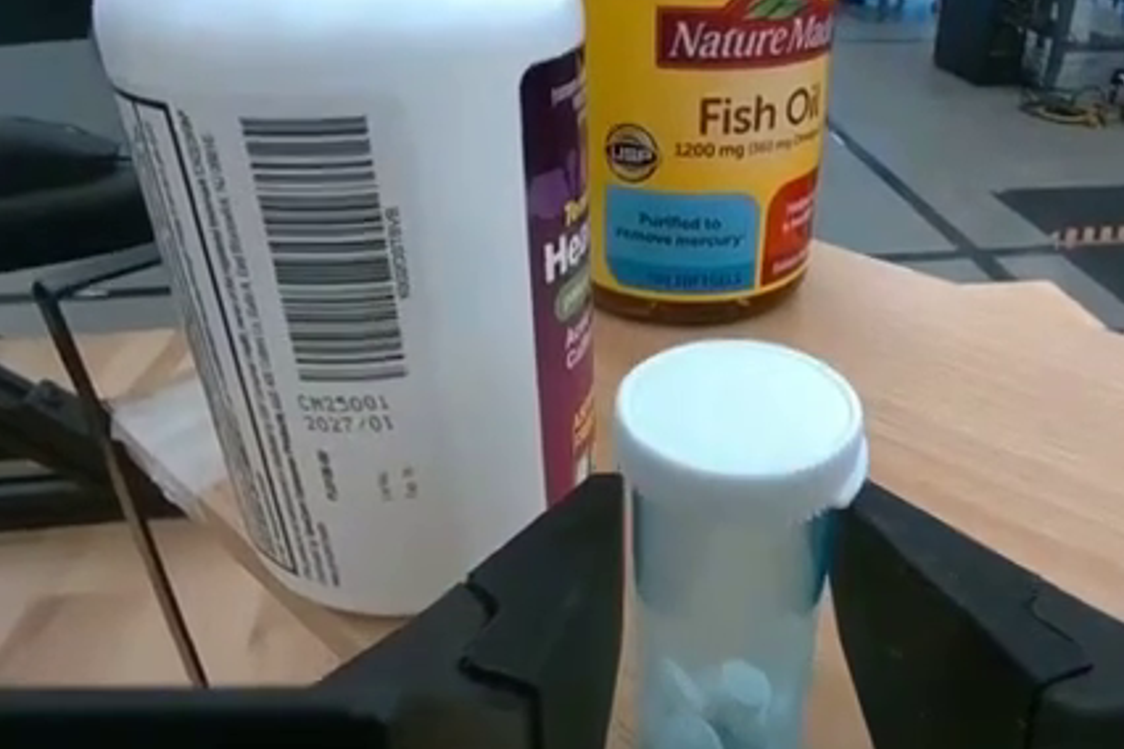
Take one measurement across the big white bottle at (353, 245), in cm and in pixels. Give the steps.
Real size ~ 6.0 cm
Edges: (162, 251), (590, 239)
Size in the image = sqrt((590 - 162)**2 + (251 - 239)**2) = 428 px
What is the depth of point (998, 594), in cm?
7.1
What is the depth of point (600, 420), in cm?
19.7
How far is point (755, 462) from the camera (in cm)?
8.5
